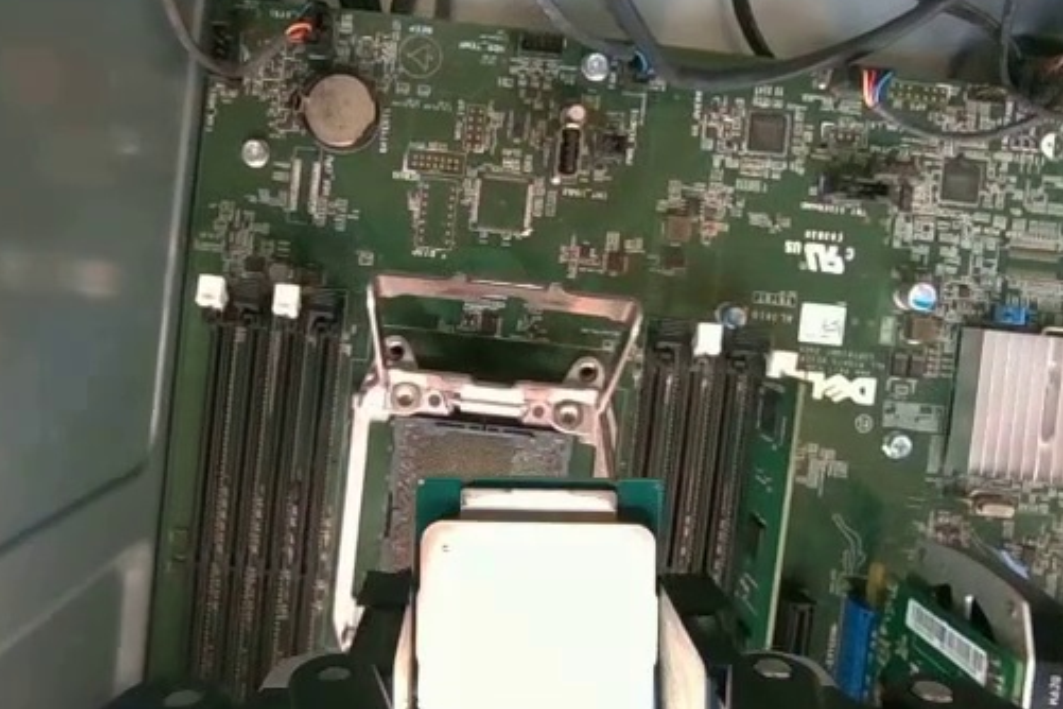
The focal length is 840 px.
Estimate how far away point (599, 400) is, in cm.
24.1
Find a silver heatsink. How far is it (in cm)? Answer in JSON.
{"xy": [1038, 406], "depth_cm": 23.5}
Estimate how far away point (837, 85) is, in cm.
24.3
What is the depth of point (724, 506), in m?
0.243
